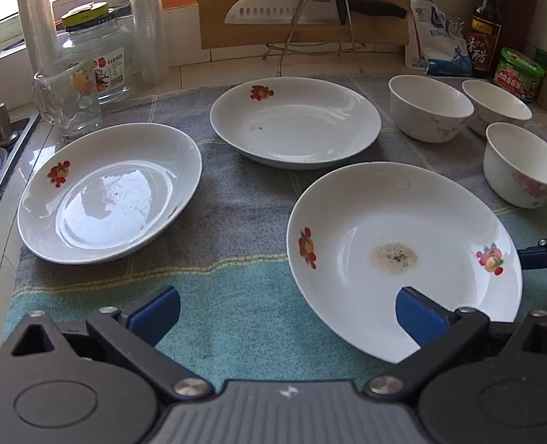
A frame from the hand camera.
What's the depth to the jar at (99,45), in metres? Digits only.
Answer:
0.366
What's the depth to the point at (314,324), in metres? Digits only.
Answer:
0.209
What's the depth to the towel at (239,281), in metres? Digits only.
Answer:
0.230
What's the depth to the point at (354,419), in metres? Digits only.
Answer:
0.048
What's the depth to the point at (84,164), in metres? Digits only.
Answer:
0.304
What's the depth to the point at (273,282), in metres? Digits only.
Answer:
0.231
